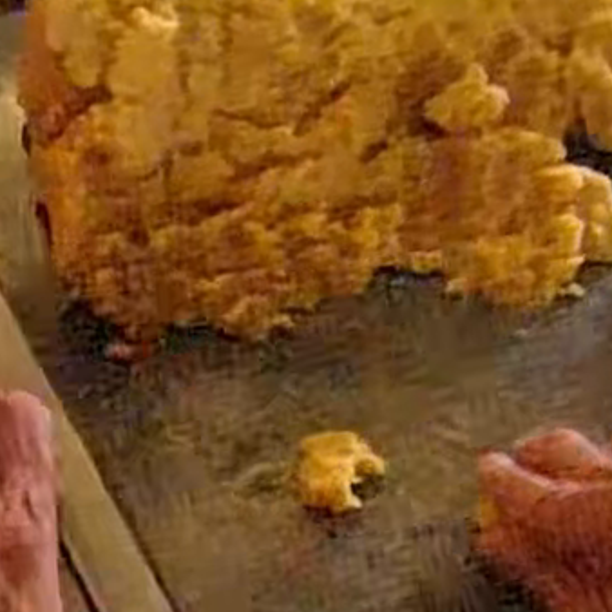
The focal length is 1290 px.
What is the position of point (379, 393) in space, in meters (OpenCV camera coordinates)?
(0.029, 0.034, 0.502)

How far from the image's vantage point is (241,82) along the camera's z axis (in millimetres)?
511

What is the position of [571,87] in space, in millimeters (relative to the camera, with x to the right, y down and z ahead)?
(114, -94, 552)

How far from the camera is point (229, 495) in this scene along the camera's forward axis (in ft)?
1.55

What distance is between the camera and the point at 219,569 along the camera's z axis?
1.496 feet

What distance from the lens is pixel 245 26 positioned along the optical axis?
50.7cm

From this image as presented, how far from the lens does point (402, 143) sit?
20.84 inches

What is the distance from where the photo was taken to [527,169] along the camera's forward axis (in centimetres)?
53.1

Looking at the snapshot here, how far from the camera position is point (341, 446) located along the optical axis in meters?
0.47

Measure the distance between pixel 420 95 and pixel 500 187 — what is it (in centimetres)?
5.0

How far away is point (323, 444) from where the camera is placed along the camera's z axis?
476mm

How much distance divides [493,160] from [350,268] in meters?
0.07

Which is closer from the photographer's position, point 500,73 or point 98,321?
point 98,321

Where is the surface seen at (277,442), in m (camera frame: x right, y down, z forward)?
(-0.011, 0.052, 0.487)

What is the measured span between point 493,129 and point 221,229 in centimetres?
12.0

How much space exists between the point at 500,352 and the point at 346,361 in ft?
0.20

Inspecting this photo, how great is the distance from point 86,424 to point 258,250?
97mm

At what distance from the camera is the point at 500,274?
525mm

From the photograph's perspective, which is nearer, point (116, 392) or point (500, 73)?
point (116, 392)

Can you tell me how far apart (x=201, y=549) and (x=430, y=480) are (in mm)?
88
